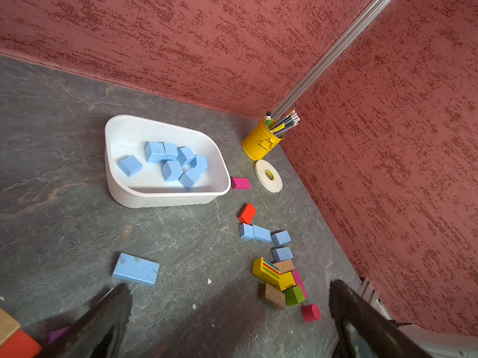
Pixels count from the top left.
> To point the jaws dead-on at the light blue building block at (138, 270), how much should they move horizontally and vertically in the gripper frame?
Left by 13.6 cm, down by 16.1 cm.
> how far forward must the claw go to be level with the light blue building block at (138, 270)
14.5 cm.
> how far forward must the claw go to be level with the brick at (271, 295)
21.1 cm.
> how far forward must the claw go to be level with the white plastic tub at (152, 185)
28.7 cm.
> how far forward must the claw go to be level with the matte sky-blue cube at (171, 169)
31.2 cm.
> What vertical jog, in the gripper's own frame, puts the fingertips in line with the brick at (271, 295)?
Down by 31.1 cm.
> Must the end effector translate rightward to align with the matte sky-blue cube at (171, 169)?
Nope.
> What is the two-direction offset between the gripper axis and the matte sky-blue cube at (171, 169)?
Left by 11.9 cm, down by 8.5 cm.
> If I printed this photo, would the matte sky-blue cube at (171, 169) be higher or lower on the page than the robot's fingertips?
Higher.
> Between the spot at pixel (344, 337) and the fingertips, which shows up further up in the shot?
The fingertips.
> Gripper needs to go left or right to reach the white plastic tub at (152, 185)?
Left.
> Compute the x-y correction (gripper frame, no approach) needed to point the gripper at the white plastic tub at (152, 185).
Left by 15.5 cm, down by 10.6 cm.
